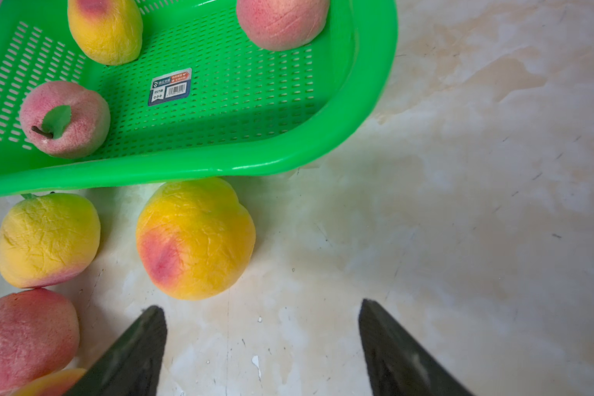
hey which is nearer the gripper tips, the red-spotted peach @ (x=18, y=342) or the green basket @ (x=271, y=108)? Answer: the green basket
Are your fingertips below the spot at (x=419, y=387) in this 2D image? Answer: no
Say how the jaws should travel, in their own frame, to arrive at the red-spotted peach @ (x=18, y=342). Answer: left 0.175 m / down 0.098 m / forward 0.052 m
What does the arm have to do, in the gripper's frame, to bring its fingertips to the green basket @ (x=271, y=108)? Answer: right 0.007 m / up 0.030 m / forward 0.175 m
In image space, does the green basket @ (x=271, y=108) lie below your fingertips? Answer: no
